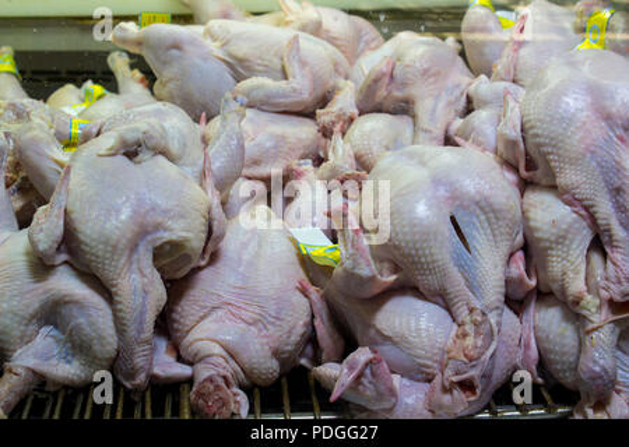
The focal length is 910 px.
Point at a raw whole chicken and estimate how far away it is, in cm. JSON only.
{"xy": [447, 249], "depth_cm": 101.2}
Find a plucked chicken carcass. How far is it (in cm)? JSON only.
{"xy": [132, 226], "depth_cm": 98.6}
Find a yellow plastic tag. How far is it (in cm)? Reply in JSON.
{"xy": [316, 246], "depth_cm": 108.8}
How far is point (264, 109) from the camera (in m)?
1.322
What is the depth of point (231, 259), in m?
1.117
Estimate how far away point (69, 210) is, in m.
0.978
